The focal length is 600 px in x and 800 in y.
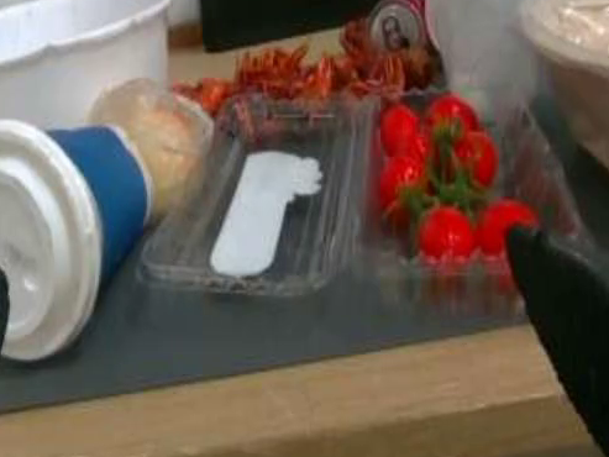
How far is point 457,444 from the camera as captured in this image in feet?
0.801

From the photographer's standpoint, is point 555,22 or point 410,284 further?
point 555,22

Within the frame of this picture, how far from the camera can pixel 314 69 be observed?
1.693 ft

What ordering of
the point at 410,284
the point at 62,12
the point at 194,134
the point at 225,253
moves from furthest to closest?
the point at 62,12 → the point at 194,134 → the point at 225,253 → the point at 410,284

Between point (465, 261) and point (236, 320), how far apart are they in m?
0.105

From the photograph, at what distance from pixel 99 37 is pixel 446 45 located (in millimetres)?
248

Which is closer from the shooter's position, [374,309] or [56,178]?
[56,178]

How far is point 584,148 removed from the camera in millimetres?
398

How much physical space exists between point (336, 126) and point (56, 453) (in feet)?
0.861

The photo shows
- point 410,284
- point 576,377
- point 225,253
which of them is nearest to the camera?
point 576,377

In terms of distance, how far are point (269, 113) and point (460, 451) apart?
25.4 centimetres

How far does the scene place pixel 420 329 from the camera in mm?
277

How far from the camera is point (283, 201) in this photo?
356 millimetres

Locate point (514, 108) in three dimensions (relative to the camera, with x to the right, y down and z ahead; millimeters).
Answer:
(127, -56, 397)

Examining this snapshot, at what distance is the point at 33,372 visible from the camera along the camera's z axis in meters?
0.269

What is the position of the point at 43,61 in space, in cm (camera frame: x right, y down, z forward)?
(-16.6, -8.0, 36.4)

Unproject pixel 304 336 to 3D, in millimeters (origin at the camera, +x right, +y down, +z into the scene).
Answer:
(-1, 37, 278)

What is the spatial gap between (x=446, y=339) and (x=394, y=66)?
25.0 cm

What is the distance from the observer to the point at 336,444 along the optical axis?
23.7 cm

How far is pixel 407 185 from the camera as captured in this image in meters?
0.330

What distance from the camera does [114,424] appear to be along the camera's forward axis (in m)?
0.243

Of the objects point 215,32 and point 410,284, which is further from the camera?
point 215,32

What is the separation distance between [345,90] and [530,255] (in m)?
0.348
